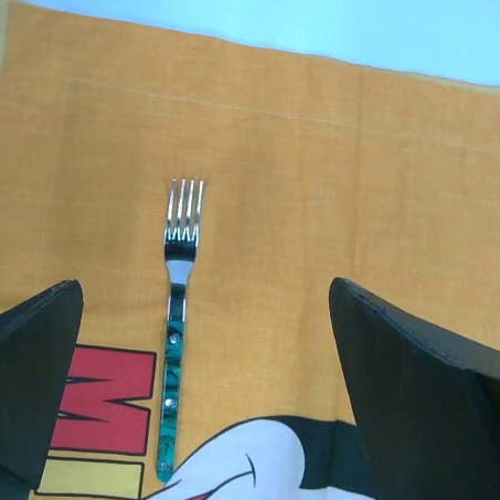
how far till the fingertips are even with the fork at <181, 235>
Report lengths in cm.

12.1 cm

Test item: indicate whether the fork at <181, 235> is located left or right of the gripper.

left

